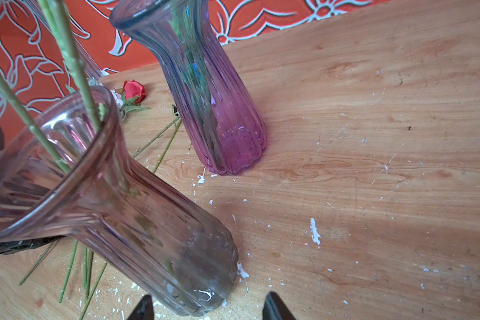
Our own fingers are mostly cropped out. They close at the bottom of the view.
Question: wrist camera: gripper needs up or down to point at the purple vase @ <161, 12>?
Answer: Up

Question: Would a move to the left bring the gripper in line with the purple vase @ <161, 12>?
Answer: Yes

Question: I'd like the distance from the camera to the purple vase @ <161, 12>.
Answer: 180 millimetres

